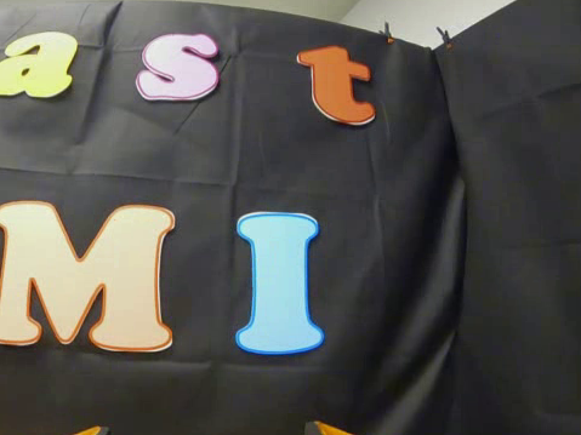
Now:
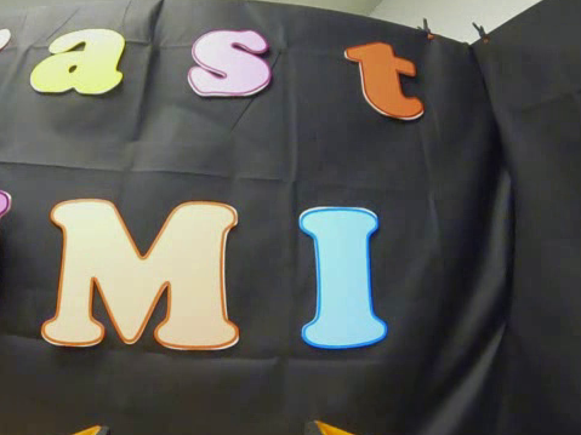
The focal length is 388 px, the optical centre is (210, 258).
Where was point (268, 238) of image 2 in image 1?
[206, 242]
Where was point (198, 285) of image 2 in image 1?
[133, 288]
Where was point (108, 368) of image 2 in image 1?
[46, 368]
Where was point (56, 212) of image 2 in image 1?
out of view
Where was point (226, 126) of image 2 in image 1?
[170, 130]
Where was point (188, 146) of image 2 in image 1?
[132, 149]
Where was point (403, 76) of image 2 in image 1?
[356, 81]
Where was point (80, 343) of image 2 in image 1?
[18, 342]
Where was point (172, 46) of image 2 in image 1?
[124, 50]
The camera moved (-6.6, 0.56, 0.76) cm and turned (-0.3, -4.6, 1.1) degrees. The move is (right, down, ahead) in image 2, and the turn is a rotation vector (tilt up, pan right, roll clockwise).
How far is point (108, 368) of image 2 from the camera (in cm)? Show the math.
In image 1: (46, 368)
Lens distortion: too large to triangulate
Depth ≈ 70.3 cm
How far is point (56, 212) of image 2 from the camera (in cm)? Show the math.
In image 1: out of view, so can't triangulate
Depth ≈ 73.5 cm
